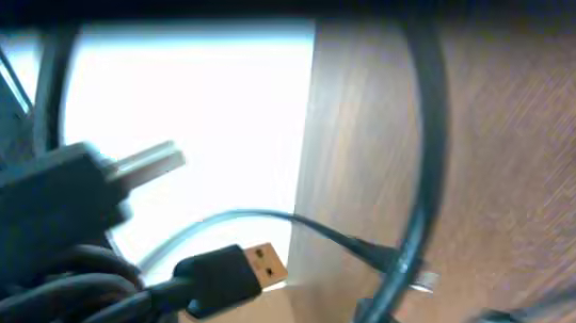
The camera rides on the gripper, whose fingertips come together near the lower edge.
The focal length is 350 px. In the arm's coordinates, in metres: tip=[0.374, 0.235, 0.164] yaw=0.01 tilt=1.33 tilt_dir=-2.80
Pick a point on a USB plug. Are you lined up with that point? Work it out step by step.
USB plug: pixel (234, 277)
Where the gripper would land if lowered vertically: right of the picture
Offset right in the picture ≈ -0.015 m
Offset up in the picture ≈ 0.001 m
Picture right, in the arm's axes = (cos(yaw), sin(yaw)) = (cos(0.01), sin(0.01)) = (1.000, 0.010)
Picture up, in the arm's axes = (-sin(yaw), cos(yaw)) = (-0.010, 1.000)
Move = offset right × picture right + offset up × picture up = -0.015 × (1.000, 0.010) + 0.001 × (-0.010, 1.000) = (-0.015, 0.001) m
New position = tip + move = (0.374, 0.235) + (-0.015, 0.001) = (0.359, 0.236) m
Distance to move = √((-0.015)² + 0.001²) = 0.015 m
Lined up (within 0.02 m)? 0.015 < 0.02, so yes
